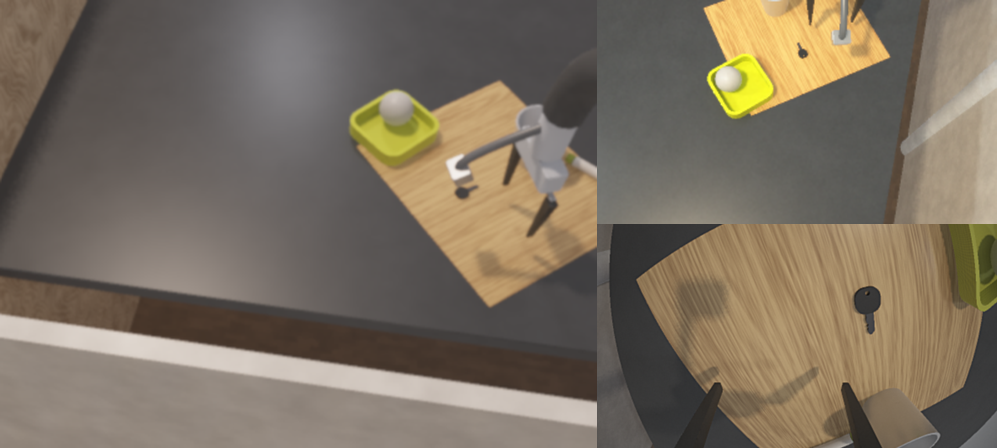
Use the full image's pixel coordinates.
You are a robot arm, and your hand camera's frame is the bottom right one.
**Question:** What is the remaining forward travel for the fingers to reach the tray? Tell me briefly.
**Answer:** Estimated 2.1 cm.

**Question:** In this image, is the key less than 20 cm from the tips of the fingers? Yes or no?
**Answer:** Yes

**Question:** Would the gripper have to move left or right to meet the tray? Answer in a sentence.
**Answer:** It's right for the tray.

